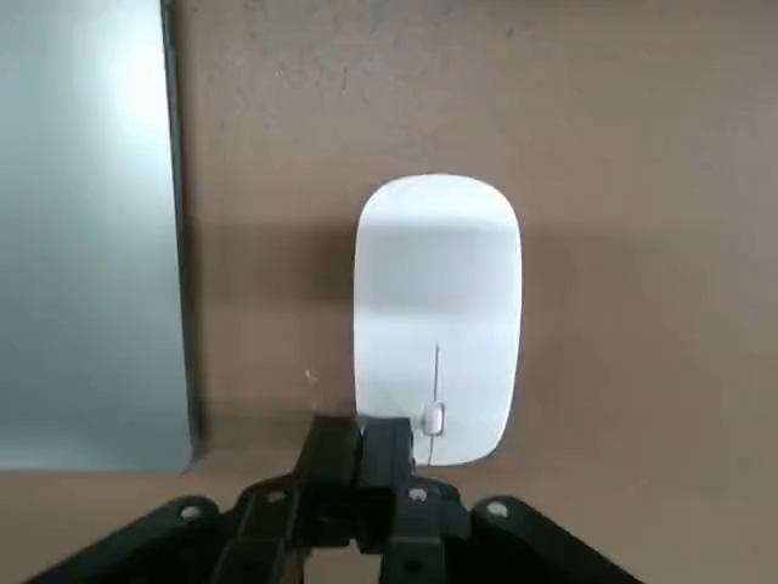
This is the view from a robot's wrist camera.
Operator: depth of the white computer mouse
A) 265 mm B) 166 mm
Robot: B
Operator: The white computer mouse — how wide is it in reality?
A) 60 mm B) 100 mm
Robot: A
